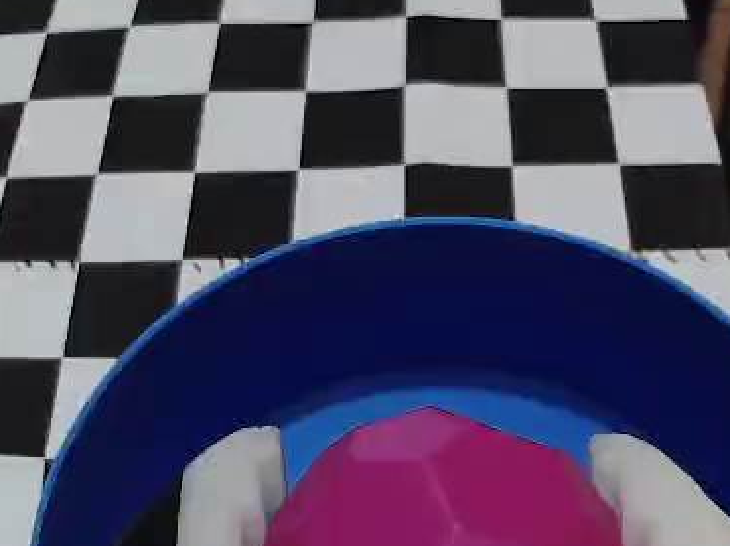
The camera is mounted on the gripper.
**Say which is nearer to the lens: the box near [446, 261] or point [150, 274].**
The box near [446, 261].

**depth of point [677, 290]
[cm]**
Around 13.5 cm.

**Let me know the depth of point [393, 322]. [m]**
Around 0.163 m.

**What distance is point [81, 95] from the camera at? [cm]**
Around 21.7 cm.

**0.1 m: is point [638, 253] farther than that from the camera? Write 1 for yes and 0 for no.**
1

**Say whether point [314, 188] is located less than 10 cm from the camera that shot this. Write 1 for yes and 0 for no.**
0

